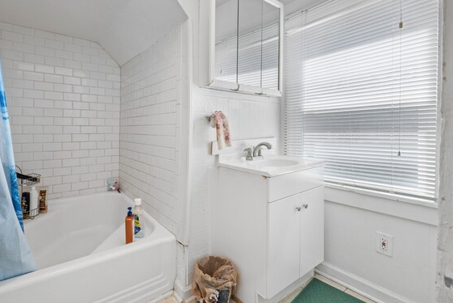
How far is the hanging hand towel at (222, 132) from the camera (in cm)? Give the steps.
Endpoints: (218, 110), (225, 146)
True span ≈ 25.2 cm
Apparent span = √((225 − 218)² + (146 − 110)²) = 37 px
Focal length ≈ 230 px
Depth = focal length × true span ÷ apparent span = 230 × 25.2 ÷ 37 = 156.6 cm
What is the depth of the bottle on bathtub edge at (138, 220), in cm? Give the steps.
Endpoints: (137, 197), (139, 238)
True span ≈ 31.9 cm
Apparent span = √((139 − 137)² + (238 − 197)²) = 41 px
Depth = focal length × true span ÷ apparent span = 230 × 31.9 ÷ 41 = 179.0 cm
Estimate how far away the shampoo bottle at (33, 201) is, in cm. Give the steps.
Endpoints: (33, 185), (33, 216)
True span ≈ 26.9 cm
Apparent span = 216 − 185 = 31 px
Depth = focal length × true span ÷ apparent span = 230 × 26.9 ÷ 31 = 199.6 cm
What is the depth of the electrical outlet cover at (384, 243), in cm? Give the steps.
Endpoints: (384, 233), (384, 254)
True span ≈ 14.5 cm
Apparent span = 254 − 233 = 21 px
Depth = focal length × true span ÷ apparent span = 230 × 14.5 ÷ 21 = 158.8 cm
